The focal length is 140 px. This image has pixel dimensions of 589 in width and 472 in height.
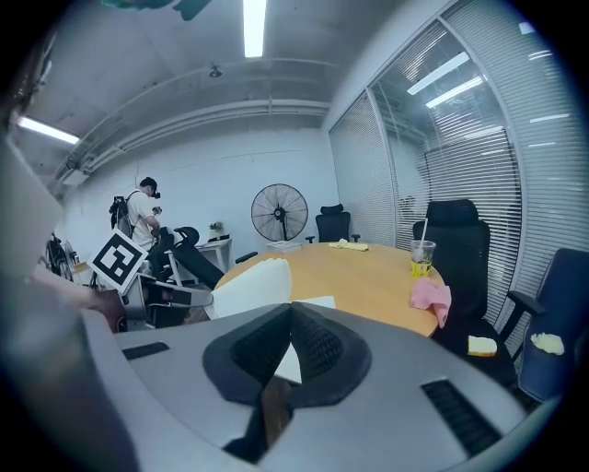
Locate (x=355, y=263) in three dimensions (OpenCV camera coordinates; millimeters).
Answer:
(298, 144, 625)

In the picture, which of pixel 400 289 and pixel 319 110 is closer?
pixel 400 289

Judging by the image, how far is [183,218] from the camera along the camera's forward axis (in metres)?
2.029

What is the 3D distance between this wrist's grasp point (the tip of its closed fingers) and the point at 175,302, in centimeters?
16.8

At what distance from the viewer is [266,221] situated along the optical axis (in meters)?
1.865

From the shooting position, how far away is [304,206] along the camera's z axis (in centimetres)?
175.8

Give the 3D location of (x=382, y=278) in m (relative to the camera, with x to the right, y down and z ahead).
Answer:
(0.325, 0.167, 0.444)

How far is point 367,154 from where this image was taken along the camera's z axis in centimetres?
137.8

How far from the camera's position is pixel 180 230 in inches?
31.03

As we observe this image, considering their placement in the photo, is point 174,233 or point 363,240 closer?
point 363,240

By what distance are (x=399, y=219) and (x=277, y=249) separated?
1.194 metres

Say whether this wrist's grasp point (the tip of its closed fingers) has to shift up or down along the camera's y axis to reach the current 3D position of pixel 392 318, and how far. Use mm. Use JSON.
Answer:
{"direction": "down", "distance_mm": 151}

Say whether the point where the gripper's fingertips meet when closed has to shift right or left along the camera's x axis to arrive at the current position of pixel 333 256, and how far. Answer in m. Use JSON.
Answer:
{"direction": "right", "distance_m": 0.233}

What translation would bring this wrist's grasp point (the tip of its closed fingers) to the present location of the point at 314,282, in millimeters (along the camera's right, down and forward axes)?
(86, 134, 400)

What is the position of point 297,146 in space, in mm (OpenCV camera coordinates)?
(75, -1543, 2228)

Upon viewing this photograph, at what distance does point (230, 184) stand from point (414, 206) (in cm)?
246.7

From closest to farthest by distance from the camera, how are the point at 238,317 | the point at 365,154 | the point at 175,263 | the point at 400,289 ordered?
1. the point at 238,317
2. the point at 400,289
3. the point at 365,154
4. the point at 175,263

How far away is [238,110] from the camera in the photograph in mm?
1631

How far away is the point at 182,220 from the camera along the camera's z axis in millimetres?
2029

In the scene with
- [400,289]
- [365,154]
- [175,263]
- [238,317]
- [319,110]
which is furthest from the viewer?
[319,110]

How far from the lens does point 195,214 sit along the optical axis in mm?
2063

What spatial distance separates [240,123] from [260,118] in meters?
0.383

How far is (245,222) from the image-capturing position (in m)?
2.219

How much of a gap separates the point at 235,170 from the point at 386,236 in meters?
2.386

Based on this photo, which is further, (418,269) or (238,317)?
(418,269)

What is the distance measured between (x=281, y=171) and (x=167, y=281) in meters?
2.702

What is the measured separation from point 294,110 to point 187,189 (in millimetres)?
2235
